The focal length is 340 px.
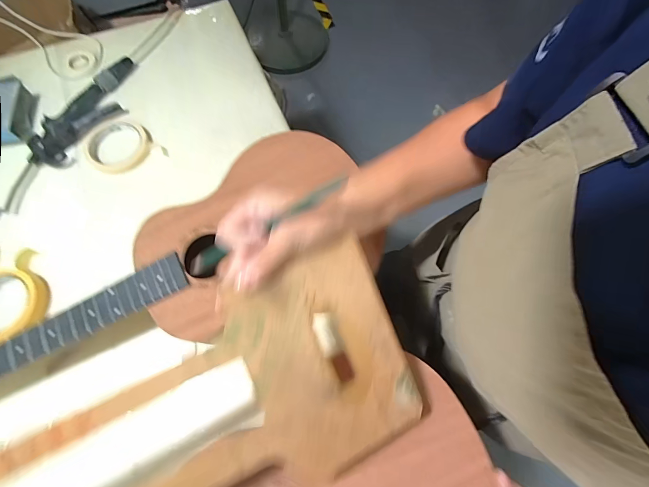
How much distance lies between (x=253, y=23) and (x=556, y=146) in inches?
68.05

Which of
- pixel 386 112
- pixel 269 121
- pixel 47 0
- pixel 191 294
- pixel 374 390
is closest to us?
pixel 374 390

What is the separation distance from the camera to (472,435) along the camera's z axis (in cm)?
33.2

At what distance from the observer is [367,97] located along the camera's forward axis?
183.2cm

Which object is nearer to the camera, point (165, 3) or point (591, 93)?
point (591, 93)

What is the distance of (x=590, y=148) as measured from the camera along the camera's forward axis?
0.166m

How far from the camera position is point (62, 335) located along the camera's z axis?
380mm

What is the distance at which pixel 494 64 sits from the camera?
1.991 m

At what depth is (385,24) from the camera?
6.312ft

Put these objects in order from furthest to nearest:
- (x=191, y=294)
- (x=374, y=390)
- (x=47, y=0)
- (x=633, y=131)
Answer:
1. (x=47, y=0)
2. (x=191, y=294)
3. (x=374, y=390)
4. (x=633, y=131)

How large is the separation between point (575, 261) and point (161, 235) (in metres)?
0.411

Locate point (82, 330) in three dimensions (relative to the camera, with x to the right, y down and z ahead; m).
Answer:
(-0.270, 0.098, 0.381)

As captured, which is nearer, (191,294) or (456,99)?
(191,294)

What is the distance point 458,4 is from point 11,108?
7.168 ft

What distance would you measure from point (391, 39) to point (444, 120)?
6.337 ft

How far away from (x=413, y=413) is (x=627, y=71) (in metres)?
0.283

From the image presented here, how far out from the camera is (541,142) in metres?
0.191

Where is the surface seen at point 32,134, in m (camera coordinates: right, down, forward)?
(-0.473, -0.176, 0.551)

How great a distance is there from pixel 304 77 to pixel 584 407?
1679 millimetres

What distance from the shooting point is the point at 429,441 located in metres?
0.330

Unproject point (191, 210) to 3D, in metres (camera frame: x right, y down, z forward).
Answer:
(-0.169, -0.042, 0.433)

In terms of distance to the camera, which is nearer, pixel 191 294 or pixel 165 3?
pixel 191 294

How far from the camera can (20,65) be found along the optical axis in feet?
1.987
